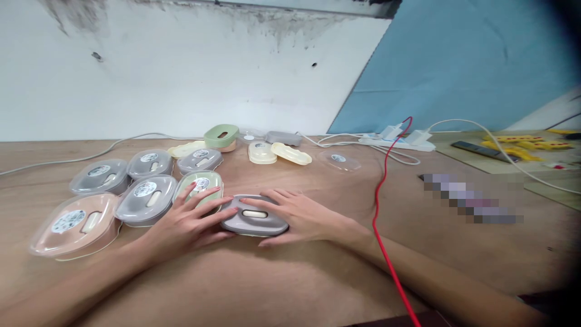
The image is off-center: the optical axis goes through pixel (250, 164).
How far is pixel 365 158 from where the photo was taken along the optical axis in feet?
1.578

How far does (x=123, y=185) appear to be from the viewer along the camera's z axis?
343mm

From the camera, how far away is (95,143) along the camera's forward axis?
529mm

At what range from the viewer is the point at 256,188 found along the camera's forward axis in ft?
1.184

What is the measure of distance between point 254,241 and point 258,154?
12.00 inches

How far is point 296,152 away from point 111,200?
483 mm

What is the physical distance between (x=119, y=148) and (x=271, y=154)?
1.746 feet

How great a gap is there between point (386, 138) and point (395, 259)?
57.6 cm

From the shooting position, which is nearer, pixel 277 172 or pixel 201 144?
pixel 277 172

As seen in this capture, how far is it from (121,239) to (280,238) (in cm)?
29.3

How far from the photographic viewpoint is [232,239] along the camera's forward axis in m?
0.256

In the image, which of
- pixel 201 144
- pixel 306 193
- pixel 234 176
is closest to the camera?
pixel 306 193

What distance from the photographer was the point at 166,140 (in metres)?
0.550

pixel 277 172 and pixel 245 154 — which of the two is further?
pixel 245 154

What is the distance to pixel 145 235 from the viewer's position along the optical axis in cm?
22.4

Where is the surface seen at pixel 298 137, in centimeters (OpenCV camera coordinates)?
(17.5, -13.0, 52.4)

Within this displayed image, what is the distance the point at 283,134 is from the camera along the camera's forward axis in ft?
1.665

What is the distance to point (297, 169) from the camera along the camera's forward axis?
0.433 m

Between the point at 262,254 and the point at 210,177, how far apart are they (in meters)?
0.214

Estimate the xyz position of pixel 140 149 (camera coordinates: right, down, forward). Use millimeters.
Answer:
(-391, -68, 510)

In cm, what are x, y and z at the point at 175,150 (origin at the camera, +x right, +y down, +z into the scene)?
(-25.4, -5.9, 48.8)

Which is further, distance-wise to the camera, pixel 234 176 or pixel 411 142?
pixel 411 142

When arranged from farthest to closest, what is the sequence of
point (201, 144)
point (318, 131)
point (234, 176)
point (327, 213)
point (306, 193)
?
point (318, 131) > point (201, 144) > point (234, 176) > point (306, 193) > point (327, 213)
